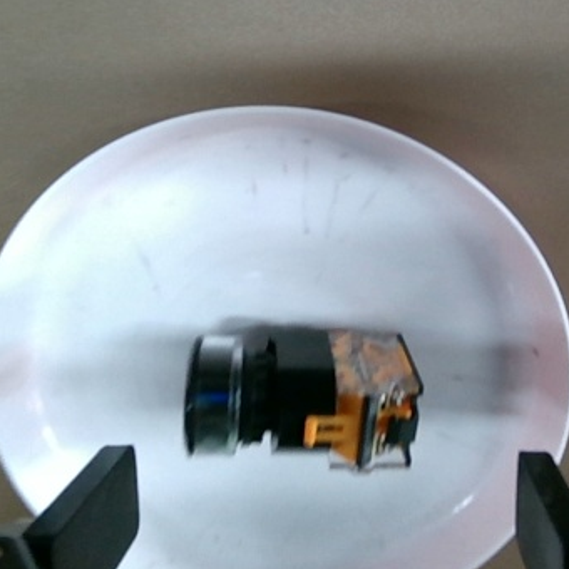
### Operator question: how far should I jog the arm left/right and up/down to center on the orange switch at (302, 395)? No need to be exact.
1 cm to the left, then 1 cm up

### Along the approach axis, how far is the orange switch at (302, 395) ahead of the jaws?
1: 9 cm 2: 2 cm 3: 17 cm 4: 4 cm
2

